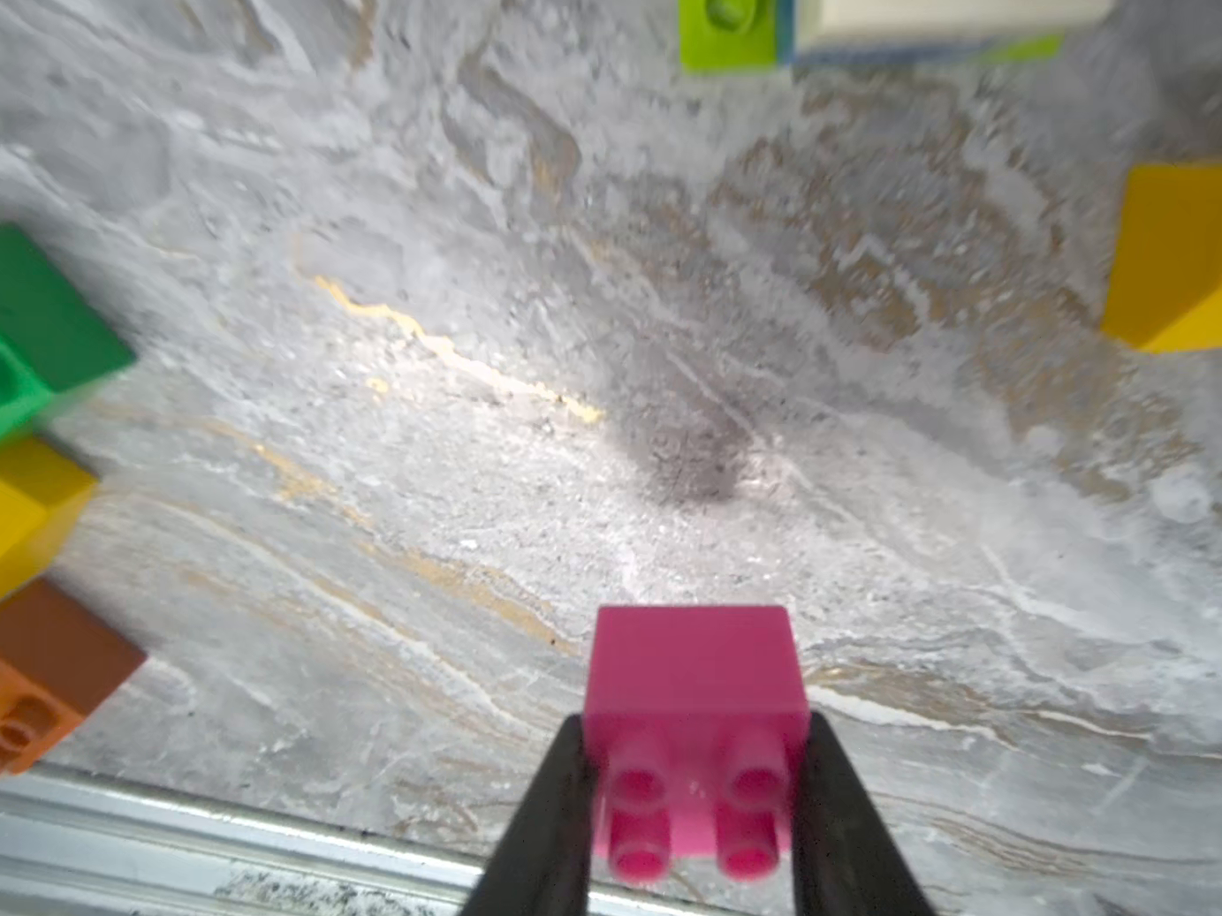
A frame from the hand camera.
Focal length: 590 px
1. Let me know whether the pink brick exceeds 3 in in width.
No.
